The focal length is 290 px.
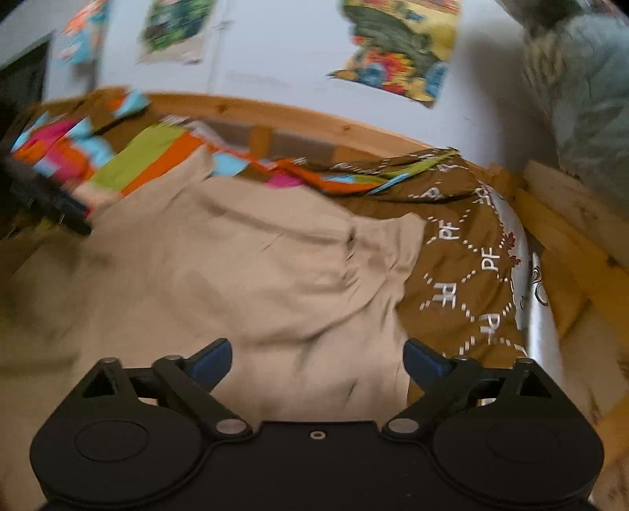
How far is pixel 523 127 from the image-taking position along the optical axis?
0.477 metres

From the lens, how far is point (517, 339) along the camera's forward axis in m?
0.257

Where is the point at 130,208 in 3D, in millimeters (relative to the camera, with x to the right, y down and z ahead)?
(-290, -97, 375)

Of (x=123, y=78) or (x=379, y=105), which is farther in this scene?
(x=123, y=78)

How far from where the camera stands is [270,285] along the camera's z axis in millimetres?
259

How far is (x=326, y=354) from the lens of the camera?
245mm

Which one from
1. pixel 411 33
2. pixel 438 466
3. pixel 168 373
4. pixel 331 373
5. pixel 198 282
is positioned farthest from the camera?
pixel 411 33

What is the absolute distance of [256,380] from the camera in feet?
0.717

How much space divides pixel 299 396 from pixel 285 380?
0.78 inches

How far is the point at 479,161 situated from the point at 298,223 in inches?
18.21

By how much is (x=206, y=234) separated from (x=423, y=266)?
270 millimetres

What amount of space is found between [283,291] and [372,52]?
571 mm

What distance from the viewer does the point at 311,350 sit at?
252 mm

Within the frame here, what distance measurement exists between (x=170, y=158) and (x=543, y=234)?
27.32 inches

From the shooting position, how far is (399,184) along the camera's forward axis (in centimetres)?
45.2

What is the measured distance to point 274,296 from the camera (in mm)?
253

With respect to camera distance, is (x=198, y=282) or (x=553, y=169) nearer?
(x=198, y=282)

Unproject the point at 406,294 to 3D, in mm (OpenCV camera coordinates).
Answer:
(99, 27, 322)

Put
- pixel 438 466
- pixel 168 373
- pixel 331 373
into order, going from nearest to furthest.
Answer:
pixel 438 466 → pixel 168 373 → pixel 331 373

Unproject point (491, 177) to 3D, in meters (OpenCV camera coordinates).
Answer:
(0.349, -0.189, 0.498)

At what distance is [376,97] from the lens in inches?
21.60

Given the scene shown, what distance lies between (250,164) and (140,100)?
1.065ft
